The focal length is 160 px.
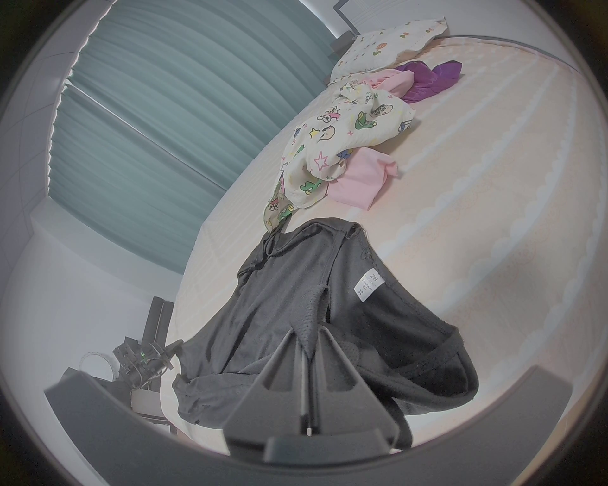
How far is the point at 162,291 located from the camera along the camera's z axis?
5.902ft

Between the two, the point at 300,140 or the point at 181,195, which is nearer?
the point at 300,140

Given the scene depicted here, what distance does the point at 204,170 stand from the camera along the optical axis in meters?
1.338

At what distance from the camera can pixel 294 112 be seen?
117.3 centimetres

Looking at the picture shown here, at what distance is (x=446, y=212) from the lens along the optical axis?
13.4cm

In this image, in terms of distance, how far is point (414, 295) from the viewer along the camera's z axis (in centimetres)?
12.8

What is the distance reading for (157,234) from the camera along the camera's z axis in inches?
65.28

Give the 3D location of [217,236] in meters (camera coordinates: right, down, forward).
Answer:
(-0.394, -0.032, 0.693)

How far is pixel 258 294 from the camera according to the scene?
26.8 centimetres

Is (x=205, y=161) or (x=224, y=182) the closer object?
(x=205, y=161)

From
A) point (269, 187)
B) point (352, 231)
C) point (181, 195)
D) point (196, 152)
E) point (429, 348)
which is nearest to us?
point (429, 348)

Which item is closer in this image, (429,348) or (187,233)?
(429,348)

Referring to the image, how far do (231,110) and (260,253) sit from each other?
1.436 m

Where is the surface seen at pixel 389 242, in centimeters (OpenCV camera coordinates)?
(9.4, -0.2, 16.7)

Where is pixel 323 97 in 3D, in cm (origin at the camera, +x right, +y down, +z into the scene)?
(10.6, -78.6, 70.2)

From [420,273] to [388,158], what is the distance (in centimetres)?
13.6

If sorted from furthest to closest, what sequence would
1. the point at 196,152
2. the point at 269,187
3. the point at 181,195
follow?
the point at 181,195 → the point at 196,152 → the point at 269,187

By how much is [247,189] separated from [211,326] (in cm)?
59.3

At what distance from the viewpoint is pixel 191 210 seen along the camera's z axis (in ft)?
5.230

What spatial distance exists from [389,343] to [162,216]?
2.257 metres

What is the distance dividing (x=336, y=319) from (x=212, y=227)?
0.935 meters

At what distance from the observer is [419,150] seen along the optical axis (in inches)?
7.29

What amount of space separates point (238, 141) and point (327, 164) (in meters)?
1.430
